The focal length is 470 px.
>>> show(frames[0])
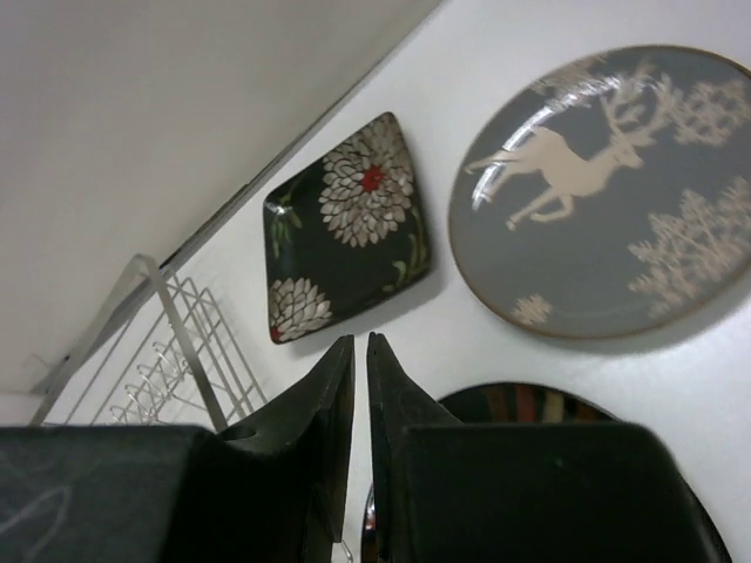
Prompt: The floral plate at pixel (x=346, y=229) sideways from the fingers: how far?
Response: left: 2.4 cm

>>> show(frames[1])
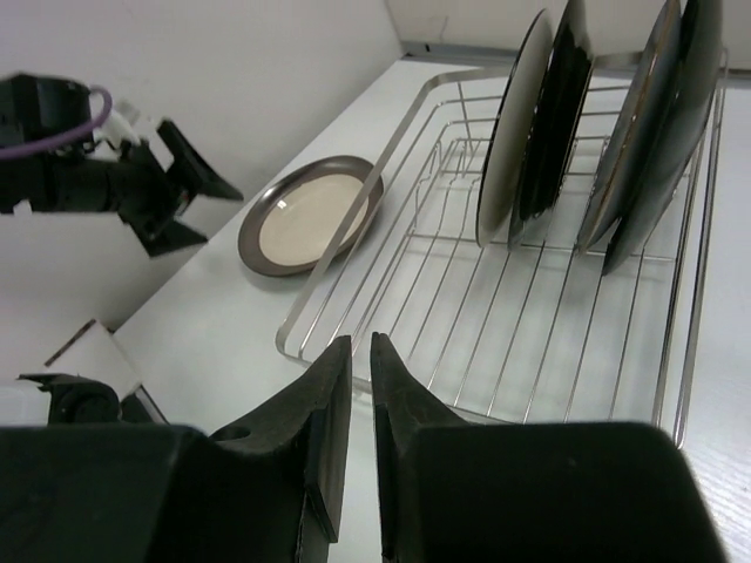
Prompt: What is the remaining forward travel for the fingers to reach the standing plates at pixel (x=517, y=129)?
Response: approximately 23.5 cm

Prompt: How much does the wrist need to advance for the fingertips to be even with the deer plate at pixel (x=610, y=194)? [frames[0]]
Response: approximately 17.0 cm

